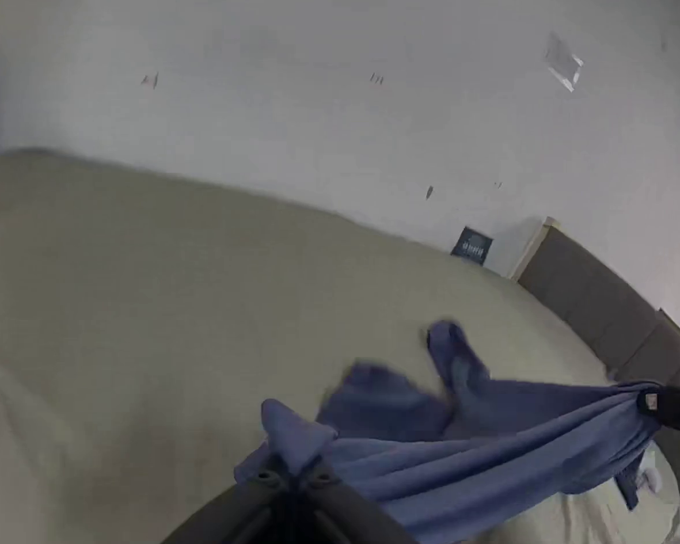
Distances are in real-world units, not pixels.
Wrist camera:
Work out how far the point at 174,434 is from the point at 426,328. 468 millimeters
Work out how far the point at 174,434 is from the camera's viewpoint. 222 millimeters
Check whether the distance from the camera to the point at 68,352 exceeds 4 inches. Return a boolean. True
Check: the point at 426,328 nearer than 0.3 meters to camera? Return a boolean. False
